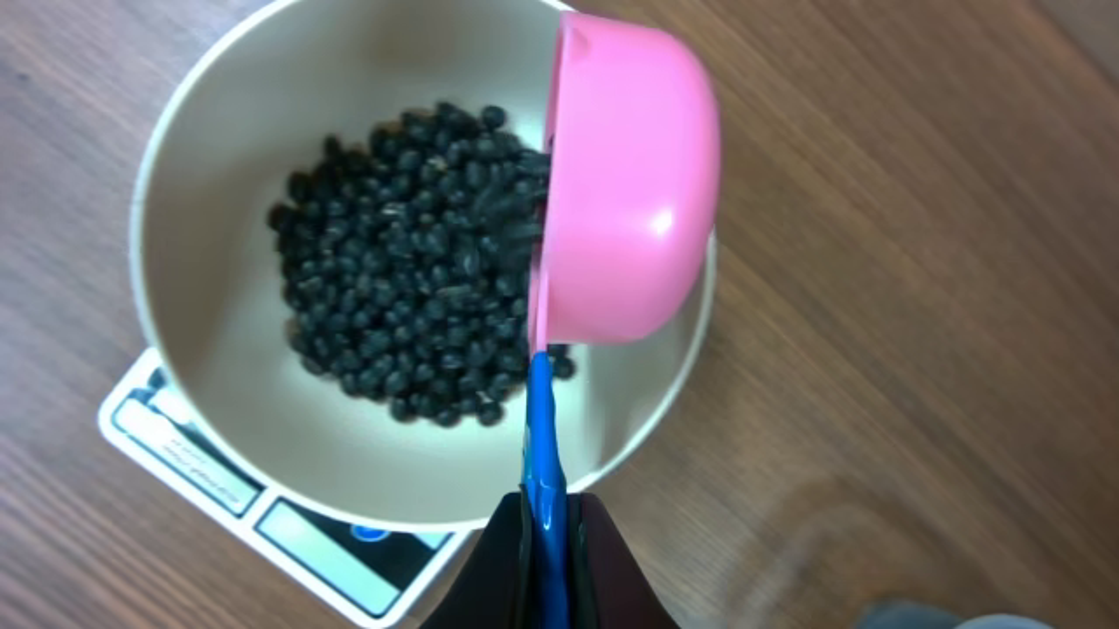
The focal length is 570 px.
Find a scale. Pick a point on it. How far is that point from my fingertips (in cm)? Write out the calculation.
Where the fingertips would meet: at (552, 521), depth ~ 9.5 cm
Scale: at (368, 568), depth ~ 24.1 cm
Ahead = object depth - fingertip depth = 24.1 - 9.5 = 14.6 cm
Right of the fingertips ~ -7.9 cm
Down from the fingertips ~ 7.4 cm
Total distance = sqrt(ahead**2 + right**2 + down**2) = sqrt(14.6**2 + (-7.9)**2 + 7.4**2) = 18.2 cm
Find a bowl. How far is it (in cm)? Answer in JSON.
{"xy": [324, 63], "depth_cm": 18.8}
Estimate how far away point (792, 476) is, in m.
0.29
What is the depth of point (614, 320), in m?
0.12
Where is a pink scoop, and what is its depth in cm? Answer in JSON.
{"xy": [604, 289], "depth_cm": 11.3}
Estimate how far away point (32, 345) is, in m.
0.24
